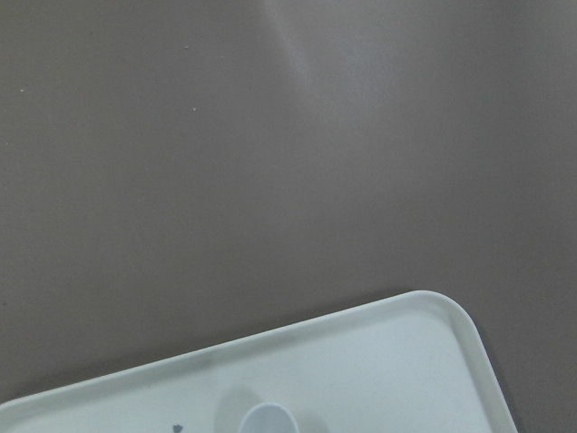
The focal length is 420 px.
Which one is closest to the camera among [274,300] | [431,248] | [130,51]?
[274,300]

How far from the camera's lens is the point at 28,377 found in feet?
0.793

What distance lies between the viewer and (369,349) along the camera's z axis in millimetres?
266

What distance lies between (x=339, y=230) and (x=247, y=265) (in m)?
0.069

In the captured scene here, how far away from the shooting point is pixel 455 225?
30.5 centimetres

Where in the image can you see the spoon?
(266,421)

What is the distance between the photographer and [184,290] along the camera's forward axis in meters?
0.268

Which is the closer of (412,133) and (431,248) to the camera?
(431,248)

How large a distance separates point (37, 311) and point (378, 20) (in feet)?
1.115

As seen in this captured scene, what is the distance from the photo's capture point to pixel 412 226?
0.301 meters

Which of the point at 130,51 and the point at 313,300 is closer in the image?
the point at 313,300

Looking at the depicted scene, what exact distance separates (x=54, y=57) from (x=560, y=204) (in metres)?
0.397

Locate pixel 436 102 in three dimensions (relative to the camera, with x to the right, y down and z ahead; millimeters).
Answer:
(119, -92, 340)

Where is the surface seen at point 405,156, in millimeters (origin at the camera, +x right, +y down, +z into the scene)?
(89, -45, 320)

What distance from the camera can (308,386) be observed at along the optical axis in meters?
0.254

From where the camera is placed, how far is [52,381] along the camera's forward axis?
242mm

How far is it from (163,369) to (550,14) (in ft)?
1.455

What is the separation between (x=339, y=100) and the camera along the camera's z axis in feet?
1.084
